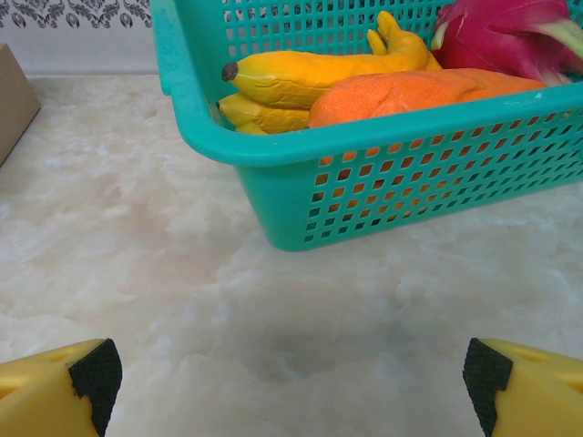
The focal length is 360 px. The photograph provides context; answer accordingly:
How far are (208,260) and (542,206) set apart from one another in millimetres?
233

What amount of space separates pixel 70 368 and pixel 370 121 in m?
0.116

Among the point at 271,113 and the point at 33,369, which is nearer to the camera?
the point at 33,369

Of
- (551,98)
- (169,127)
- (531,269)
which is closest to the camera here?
(551,98)

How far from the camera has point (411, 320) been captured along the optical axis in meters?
0.191

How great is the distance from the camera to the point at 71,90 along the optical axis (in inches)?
14.54

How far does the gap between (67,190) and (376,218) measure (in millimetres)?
223

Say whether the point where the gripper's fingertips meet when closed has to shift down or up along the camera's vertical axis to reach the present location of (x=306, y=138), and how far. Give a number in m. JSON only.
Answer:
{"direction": "up", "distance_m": 0.064}

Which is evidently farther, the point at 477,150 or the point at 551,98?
the point at 477,150

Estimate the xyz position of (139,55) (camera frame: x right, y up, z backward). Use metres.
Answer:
(-0.179, 0.197, -0.418)

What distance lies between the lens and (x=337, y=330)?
0.187m

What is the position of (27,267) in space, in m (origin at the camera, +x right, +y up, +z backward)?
(-0.160, -0.027, -0.215)

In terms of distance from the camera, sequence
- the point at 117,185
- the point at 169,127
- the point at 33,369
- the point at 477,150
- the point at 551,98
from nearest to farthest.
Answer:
1. the point at 33,369
2. the point at 551,98
3. the point at 477,150
4. the point at 117,185
5. the point at 169,127

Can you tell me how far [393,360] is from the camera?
17.6 centimetres

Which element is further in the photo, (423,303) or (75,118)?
(75,118)

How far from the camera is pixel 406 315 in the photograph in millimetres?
194

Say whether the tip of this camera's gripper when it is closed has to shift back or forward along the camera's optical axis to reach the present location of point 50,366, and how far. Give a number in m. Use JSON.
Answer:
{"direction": "back", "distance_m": 0.019}

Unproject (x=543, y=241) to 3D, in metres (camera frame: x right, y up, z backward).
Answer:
(0.162, -0.012, -0.228)

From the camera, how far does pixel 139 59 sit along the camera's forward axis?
420 mm

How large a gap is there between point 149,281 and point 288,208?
0.099 meters

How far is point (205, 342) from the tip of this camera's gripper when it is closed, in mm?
104

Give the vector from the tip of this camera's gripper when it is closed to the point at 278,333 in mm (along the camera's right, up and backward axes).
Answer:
(-8, -23, -93)

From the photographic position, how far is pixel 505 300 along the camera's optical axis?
19.9 cm

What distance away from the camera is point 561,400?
0.204 feet

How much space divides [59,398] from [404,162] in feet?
0.507

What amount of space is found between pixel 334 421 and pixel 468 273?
0.117 meters

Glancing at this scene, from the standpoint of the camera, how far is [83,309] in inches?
7.69
